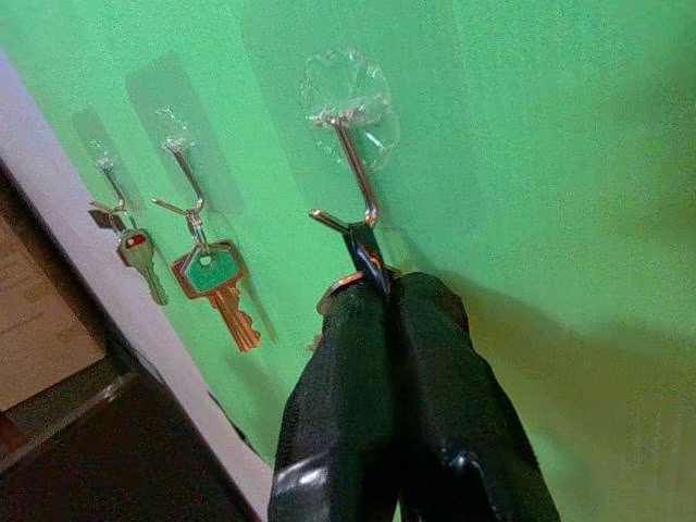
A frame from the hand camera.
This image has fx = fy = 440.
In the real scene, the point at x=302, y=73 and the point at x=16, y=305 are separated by 72.0 cm, point to point.
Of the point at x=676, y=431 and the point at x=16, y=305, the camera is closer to the point at x=676, y=431.
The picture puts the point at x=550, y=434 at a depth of 10.5 cm.
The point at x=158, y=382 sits 68.5 cm from the camera.
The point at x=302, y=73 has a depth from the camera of 9.7 cm.
